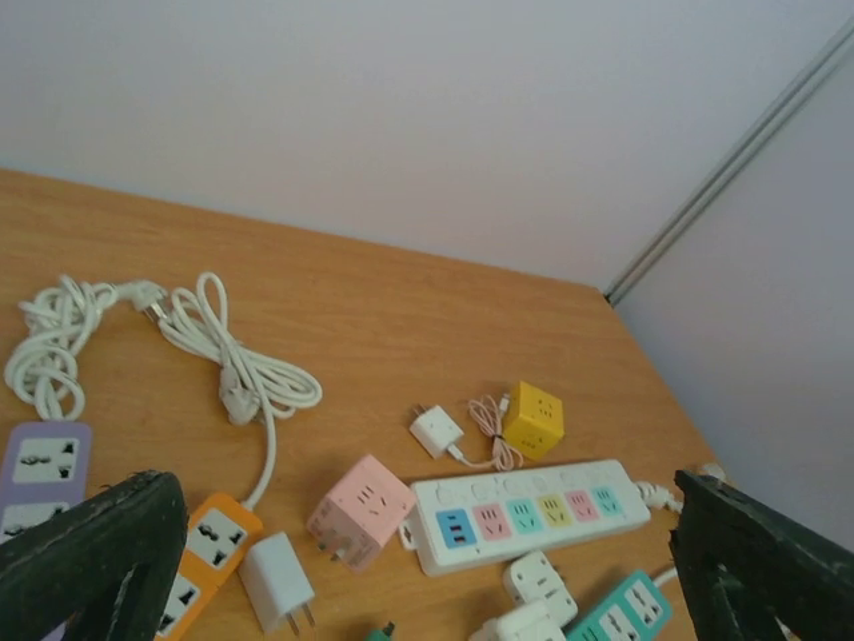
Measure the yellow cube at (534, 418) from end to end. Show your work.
True size ≈ 7.3 cm
Edges: (519, 450), (547, 394)
Apparent size = √((547 - 519)² + (450 - 394)²) = 63 px
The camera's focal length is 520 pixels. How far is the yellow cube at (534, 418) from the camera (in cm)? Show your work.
Distance = focal length × true size / apparent size = 520 × 7.3 / 63 = 60.3 cm
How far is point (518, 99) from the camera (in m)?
0.69
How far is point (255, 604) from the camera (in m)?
0.37
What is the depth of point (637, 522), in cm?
58.4
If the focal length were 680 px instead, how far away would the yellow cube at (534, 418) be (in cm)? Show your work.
Distance = focal length × true size / apparent size = 680 × 7.3 / 63 = 78.8 cm
